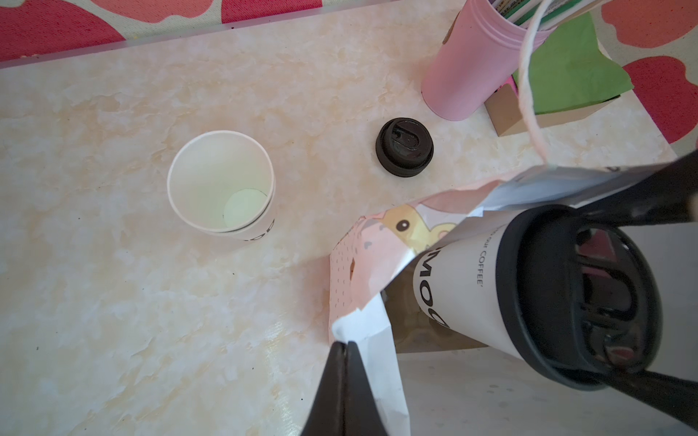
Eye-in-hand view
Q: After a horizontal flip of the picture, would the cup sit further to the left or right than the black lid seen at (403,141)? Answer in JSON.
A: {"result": "right"}
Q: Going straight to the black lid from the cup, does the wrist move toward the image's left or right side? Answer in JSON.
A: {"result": "right"}
